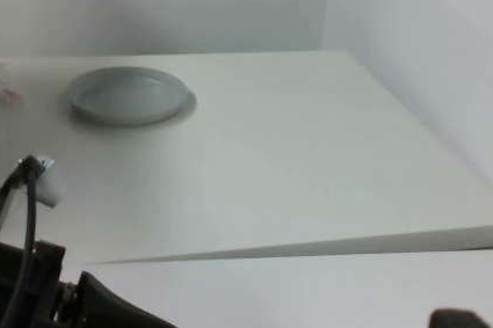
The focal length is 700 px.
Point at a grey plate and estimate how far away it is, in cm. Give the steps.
Position in the image: (125, 95)
Edge pixels: (67, 96), (188, 96)
Apparent span = 188 - 67 = 121 px
Physical span ≈ 20.9 cm
Distance from the camera = focal length · physical span / apparent span = 700 · 20.9 / 121 = 120.9 cm
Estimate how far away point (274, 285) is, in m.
0.79
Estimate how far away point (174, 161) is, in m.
1.03
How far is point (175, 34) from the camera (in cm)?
176.2
